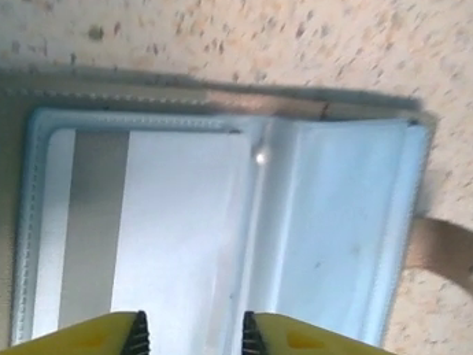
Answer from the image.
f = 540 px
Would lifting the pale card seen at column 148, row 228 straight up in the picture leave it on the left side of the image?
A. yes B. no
A.
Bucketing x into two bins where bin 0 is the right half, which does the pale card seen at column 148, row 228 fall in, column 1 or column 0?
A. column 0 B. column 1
B.
